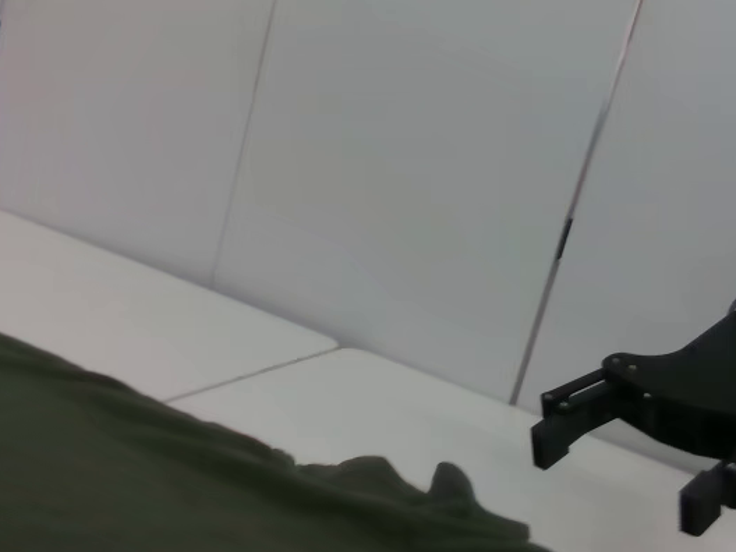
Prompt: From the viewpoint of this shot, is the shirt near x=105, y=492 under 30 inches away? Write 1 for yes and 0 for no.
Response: 1

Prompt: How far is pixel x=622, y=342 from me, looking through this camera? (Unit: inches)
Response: Approx. 31.8 inches.

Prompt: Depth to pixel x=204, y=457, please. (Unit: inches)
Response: Approx. 20.5 inches.

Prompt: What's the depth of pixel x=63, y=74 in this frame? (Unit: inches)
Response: Approx. 39.8 inches.

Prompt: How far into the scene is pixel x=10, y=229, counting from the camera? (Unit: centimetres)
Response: Approx. 98.1 centimetres.

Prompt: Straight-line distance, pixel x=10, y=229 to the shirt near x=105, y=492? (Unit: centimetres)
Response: Approx. 61.5 centimetres.

